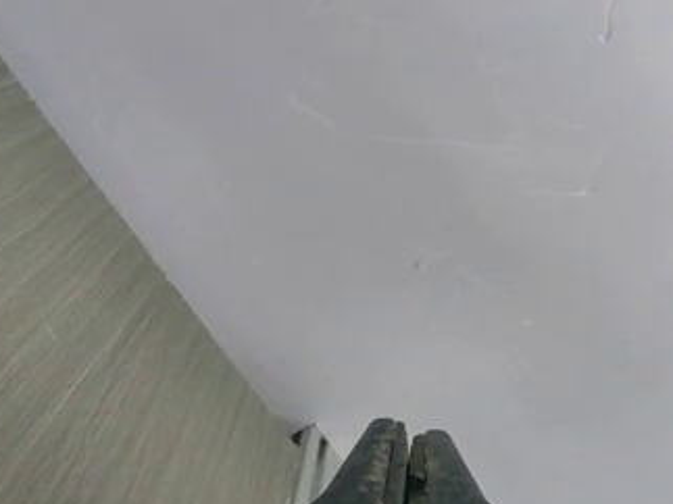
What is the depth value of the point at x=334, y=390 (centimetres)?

63.2 centimeters

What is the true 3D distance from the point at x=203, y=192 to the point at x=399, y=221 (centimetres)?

12.6 centimeters

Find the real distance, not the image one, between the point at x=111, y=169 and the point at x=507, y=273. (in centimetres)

26.0 centimeters

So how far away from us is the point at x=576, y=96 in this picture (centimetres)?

55.3 centimeters

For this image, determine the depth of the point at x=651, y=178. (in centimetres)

56.7 centimeters

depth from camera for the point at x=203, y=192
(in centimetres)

58.6 centimeters

